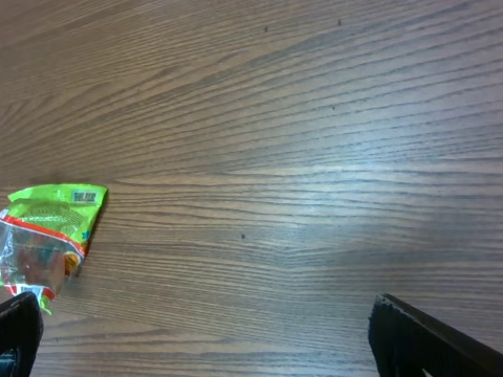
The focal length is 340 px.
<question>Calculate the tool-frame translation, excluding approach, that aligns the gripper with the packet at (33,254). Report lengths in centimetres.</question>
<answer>Left by 18.9 centimetres, then down by 15.1 centimetres.</answer>
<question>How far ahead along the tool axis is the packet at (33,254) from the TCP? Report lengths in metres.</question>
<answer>0.233 metres.</answer>
